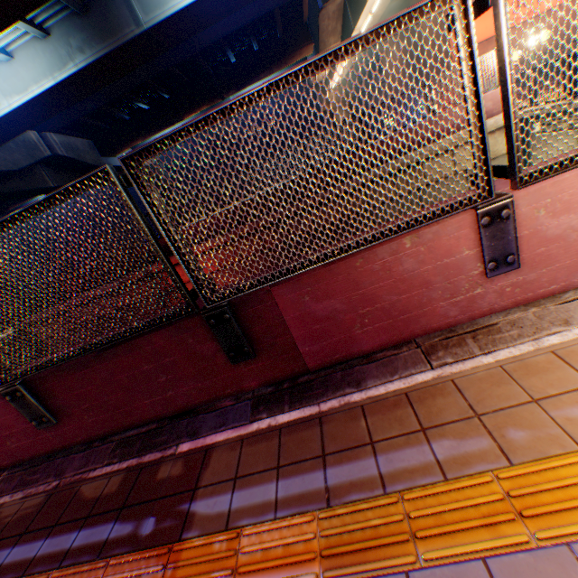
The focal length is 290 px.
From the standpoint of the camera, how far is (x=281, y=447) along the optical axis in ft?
7.29

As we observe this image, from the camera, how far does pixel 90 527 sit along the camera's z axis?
89.7 inches

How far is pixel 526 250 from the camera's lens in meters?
2.26

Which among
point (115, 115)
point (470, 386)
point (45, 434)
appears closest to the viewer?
point (470, 386)

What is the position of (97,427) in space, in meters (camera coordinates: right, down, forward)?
(-2.10, 1.51, 3.16)

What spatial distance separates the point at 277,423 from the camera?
96.4 inches

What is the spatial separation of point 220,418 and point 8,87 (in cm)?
1615

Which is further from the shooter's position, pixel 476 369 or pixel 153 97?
pixel 153 97

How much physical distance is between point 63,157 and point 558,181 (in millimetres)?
25060

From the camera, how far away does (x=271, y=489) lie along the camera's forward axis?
1966 mm

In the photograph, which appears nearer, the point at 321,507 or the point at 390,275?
the point at 321,507

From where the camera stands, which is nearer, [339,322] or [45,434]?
[339,322]

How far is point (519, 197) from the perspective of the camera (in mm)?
2100

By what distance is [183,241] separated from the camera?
210 cm

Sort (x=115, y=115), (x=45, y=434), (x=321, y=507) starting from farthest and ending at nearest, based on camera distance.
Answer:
(x=115, y=115) > (x=45, y=434) > (x=321, y=507)

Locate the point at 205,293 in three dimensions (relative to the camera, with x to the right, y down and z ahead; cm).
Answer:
(-66, 4, 228)

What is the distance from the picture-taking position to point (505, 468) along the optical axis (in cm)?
155

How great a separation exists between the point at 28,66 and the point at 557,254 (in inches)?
667

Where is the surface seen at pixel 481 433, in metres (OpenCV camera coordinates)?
(1.16, 0.87, 1.75)

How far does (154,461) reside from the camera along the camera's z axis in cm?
263

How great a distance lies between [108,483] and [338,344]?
2433mm

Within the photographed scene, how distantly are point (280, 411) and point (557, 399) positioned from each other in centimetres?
192

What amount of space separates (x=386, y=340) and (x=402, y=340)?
0.15 m
